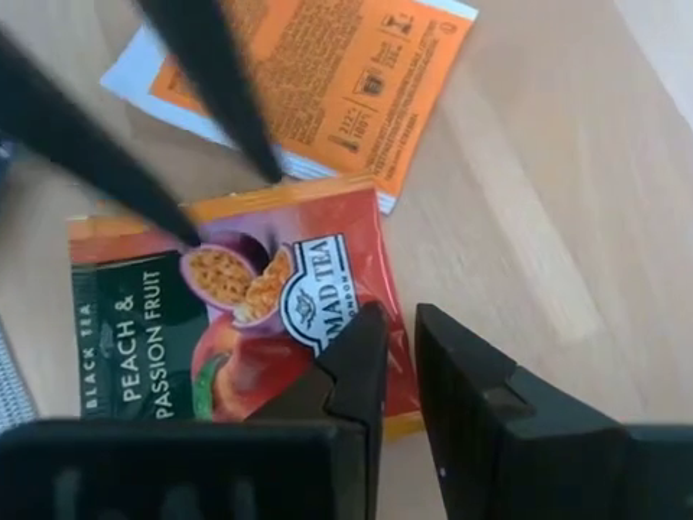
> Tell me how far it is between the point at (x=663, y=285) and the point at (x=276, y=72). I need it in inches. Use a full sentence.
The distance of the point at (x=663, y=285) from the point at (x=276, y=72) is about 3.9 inches.
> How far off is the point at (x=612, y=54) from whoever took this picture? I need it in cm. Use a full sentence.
From the lens, the point at (x=612, y=54) is about 11.1 centimeters away.
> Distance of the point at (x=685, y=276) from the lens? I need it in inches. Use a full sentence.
The point at (x=685, y=276) has a depth from the camera of 4.0 inches.
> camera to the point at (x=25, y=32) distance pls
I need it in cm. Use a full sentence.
The z-distance from the camera to the point at (x=25, y=32) is 11.0 centimeters.
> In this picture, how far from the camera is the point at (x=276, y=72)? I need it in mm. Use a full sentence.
The point at (x=276, y=72) has a depth from the camera of 110 millimeters.
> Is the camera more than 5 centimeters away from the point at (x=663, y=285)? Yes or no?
Yes.
